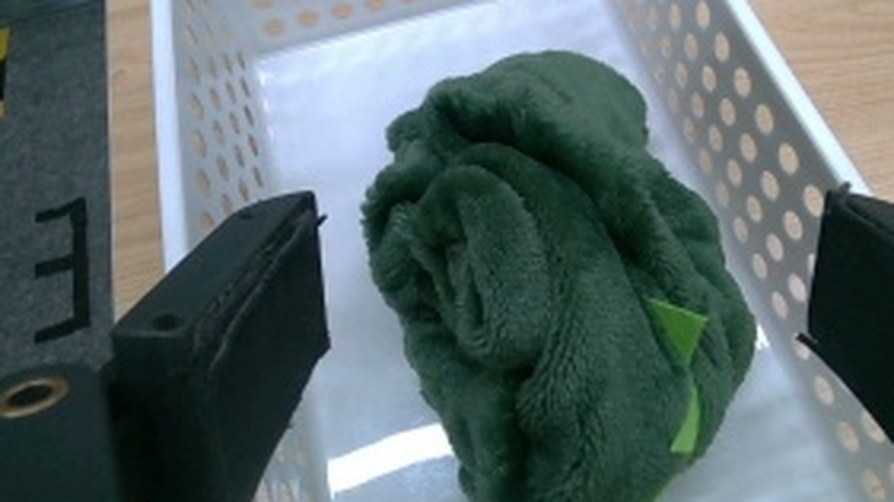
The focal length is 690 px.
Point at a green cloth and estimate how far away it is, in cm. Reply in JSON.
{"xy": [555, 281], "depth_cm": 14.2}
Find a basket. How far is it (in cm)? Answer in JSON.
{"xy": [307, 42], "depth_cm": 29.1}
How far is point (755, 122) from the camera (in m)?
0.205
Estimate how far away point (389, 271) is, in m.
0.188
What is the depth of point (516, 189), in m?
0.159
